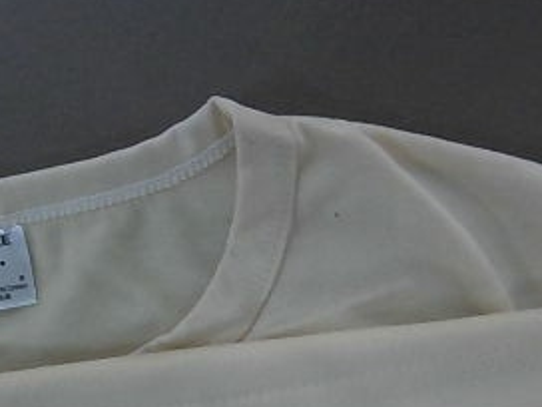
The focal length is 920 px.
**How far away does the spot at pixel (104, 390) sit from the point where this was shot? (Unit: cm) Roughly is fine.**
29 cm

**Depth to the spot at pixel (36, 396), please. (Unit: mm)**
286 mm

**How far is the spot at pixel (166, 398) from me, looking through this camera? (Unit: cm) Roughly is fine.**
29 cm

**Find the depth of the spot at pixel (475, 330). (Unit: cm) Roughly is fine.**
28 cm

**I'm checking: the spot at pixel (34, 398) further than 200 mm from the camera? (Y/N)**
Y

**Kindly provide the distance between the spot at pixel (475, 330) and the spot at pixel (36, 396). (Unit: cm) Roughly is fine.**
14 cm

